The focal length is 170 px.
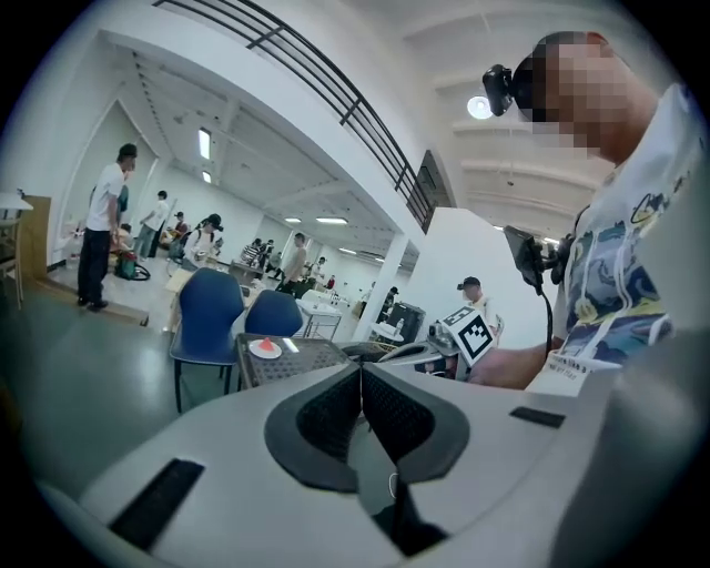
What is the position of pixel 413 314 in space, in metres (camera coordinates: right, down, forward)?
(1.089, 0.594, 3.033)

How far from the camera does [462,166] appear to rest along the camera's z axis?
4.412 metres

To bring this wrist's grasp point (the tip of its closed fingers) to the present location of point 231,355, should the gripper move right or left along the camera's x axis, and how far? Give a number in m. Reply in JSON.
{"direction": "left", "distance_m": 0.776}

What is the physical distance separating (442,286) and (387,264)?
134.2 centimetres

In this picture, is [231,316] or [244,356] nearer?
[244,356]

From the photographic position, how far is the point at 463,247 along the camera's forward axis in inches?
133.63

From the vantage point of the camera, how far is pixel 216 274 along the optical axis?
3.273ft

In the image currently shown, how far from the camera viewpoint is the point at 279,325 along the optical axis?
3.836ft

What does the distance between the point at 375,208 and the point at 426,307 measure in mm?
2387

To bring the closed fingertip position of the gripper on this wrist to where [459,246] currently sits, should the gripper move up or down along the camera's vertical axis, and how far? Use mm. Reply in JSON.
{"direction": "up", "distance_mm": 890}

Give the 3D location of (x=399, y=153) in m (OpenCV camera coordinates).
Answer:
(0.849, -2.481, 2.678)

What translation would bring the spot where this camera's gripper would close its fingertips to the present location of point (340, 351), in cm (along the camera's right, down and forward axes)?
(-11.2, 40.7, 97.0)

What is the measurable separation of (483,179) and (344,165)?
547.8 cm

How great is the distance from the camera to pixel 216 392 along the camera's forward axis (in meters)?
0.897

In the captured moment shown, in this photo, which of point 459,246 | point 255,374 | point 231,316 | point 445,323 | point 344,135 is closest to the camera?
point 445,323

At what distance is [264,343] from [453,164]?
6.240 metres

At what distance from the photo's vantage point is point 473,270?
316.3 centimetres

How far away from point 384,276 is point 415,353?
124.55 inches

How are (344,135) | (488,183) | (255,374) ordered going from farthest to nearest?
1. (488,183)
2. (344,135)
3. (255,374)

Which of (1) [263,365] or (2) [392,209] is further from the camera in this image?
(2) [392,209]

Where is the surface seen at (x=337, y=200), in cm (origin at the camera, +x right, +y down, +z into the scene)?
(-39.7, -186.6, 352.5)

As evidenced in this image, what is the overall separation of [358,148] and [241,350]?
8.426 ft

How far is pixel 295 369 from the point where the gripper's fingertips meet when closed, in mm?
755

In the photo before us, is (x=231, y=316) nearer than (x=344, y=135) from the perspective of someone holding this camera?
Yes

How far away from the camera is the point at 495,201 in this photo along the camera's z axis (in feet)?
15.967

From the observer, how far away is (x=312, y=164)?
2430 millimetres

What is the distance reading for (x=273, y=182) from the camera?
139.95 inches
